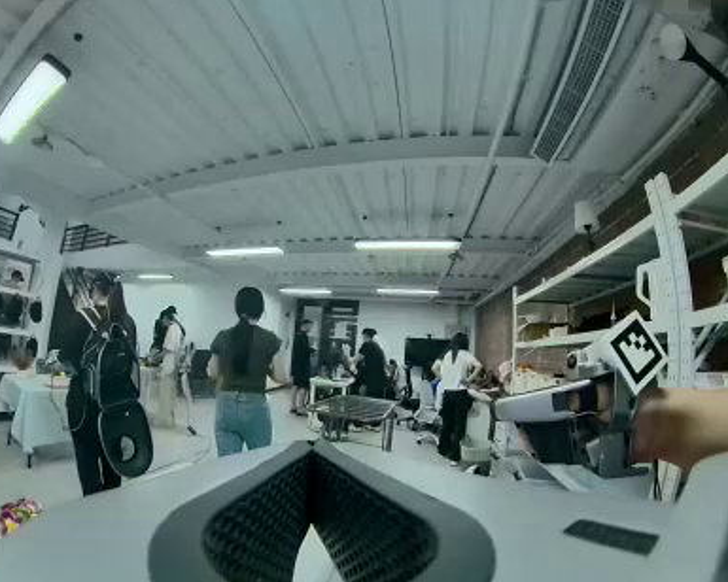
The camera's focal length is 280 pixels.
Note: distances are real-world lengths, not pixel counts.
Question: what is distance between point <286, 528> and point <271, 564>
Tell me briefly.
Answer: About 0.5 in, straight-line.

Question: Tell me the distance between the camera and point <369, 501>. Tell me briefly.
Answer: 2.8 in or so.

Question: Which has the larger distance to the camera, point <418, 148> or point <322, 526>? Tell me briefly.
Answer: Farther: point <418, 148>

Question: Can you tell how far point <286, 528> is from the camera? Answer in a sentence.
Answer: That's 3.0 in.

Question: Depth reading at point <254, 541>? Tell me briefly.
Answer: Looks like 2.4 in.

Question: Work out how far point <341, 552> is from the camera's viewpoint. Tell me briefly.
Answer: Roughly 3.1 in from the viewpoint.

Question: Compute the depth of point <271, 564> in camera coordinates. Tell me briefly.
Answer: Roughly 2.6 in.

